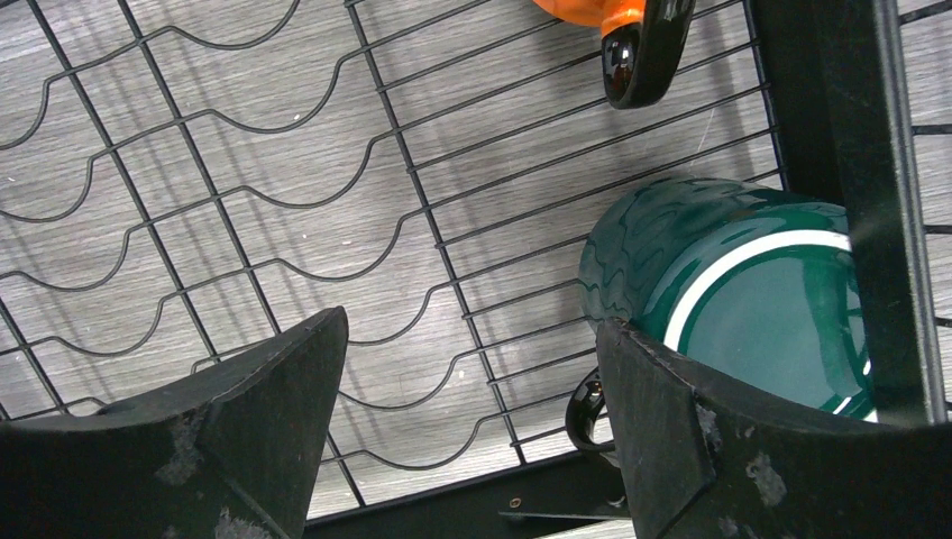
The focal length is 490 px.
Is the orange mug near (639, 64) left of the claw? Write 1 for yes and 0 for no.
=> 0
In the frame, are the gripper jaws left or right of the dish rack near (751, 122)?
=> left
